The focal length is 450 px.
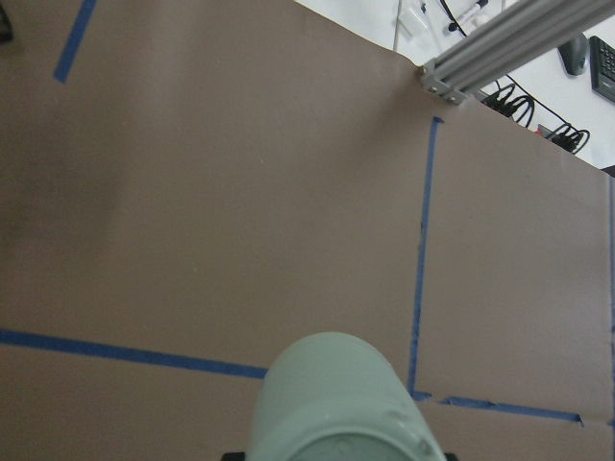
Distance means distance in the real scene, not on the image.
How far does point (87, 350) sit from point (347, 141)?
12.81 inches

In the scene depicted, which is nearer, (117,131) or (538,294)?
(117,131)

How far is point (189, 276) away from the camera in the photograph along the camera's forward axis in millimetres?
383

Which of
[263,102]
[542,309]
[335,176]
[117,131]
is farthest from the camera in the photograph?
[542,309]

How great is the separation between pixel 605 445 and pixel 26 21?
2.817 ft

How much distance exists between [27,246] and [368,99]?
1.242 feet

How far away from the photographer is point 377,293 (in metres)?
0.480

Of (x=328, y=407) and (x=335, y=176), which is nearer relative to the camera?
(x=328, y=407)

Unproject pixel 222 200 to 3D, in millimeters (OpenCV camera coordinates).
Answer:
(-79, -30, 411)

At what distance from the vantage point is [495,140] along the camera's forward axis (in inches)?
24.82

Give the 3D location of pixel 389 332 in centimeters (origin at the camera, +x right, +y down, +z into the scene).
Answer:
(8.8, 10.7, 48.0)

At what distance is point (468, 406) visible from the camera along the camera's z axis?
51.7 centimetres

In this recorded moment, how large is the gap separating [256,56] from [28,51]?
202 mm

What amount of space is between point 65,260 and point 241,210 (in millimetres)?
151

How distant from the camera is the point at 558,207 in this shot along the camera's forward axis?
681mm

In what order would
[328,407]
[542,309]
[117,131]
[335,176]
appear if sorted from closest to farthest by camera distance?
[328,407] → [117,131] → [335,176] → [542,309]

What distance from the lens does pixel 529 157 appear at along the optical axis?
66.7cm

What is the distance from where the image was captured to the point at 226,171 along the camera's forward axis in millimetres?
418

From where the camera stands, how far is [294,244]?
0.440 meters

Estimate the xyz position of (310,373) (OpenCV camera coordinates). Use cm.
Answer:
(0.1, 4.6, 14.8)

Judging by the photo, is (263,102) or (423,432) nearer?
(423,432)

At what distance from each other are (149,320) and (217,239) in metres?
0.090

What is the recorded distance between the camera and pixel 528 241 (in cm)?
62.9
